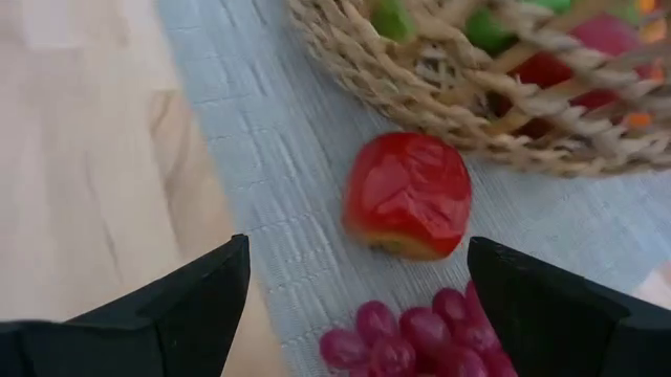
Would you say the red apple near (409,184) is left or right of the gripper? right
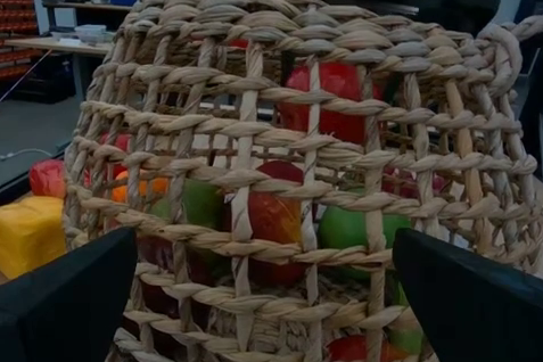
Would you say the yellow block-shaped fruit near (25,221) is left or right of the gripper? left
